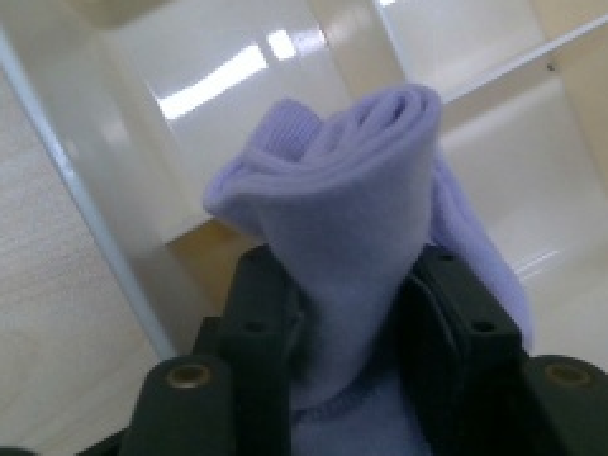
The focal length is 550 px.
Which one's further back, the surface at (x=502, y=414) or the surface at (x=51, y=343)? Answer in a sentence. Ranking the surface at (x=502, y=414) and the surface at (x=51, y=343) by depth, the farther comes out as the surface at (x=51, y=343).
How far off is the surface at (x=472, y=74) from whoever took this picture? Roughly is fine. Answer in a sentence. From where the picture was taken, the surface at (x=472, y=74) is about 0.16 m away.
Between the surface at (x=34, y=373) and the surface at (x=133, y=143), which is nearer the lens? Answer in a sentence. Of the surface at (x=133, y=143) and the surface at (x=34, y=373), the shallower in depth is the surface at (x=133, y=143).
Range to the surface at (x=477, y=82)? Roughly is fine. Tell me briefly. The surface at (x=477, y=82) sits 0.15 m from the camera.
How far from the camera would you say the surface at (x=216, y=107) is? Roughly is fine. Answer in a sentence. The distance from the camera to the surface at (x=216, y=107) is 0.15 m.
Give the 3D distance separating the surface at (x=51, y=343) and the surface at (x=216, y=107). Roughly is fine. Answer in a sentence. As the crow flies, the surface at (x=51, y=343) to the surface at (x=216, y=107) is 0.08 m.
